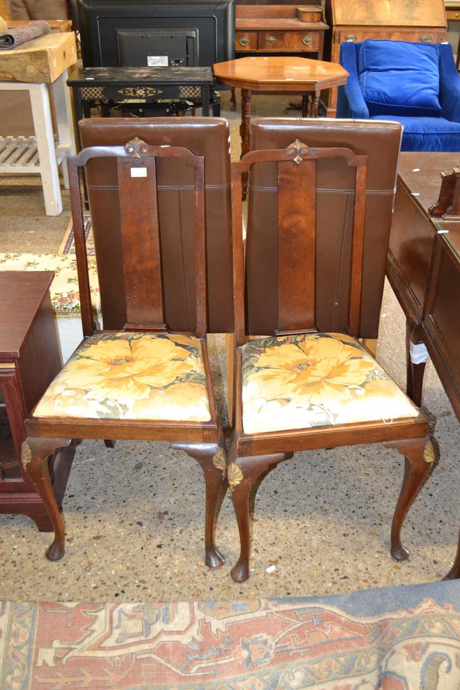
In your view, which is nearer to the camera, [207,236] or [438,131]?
[207,236]

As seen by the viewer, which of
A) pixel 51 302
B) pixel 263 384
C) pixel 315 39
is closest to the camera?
pixel 263 384

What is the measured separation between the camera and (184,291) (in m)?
1.85

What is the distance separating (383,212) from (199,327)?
2.00 ft

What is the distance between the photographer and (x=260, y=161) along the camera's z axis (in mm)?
1597

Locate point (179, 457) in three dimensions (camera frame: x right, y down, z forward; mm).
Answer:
(-164, 366, 2028)

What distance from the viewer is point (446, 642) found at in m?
1.41

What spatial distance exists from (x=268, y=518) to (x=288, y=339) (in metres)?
0.53

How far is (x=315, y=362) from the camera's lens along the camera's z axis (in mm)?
1608

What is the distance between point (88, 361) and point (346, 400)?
664mm

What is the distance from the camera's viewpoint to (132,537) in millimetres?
1731

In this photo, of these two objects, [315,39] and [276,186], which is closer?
[276,186]

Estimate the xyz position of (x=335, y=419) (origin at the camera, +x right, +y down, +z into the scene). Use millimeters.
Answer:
(246, 174, 1445)

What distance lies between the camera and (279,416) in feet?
4.74

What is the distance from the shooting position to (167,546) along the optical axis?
1.71m

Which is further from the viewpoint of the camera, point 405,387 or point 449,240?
point 405,387

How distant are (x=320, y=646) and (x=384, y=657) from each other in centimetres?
15

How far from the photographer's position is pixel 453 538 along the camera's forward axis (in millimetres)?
1725

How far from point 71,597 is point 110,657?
200mm

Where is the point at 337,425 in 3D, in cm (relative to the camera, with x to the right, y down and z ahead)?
(25, 19, 144)

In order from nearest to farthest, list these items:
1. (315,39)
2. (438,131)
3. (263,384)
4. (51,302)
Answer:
1. (263,384)
2. (51,302)
3. (438,131)
4. (315,39)

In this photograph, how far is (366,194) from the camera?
5.53ft

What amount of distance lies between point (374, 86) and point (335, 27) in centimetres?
138
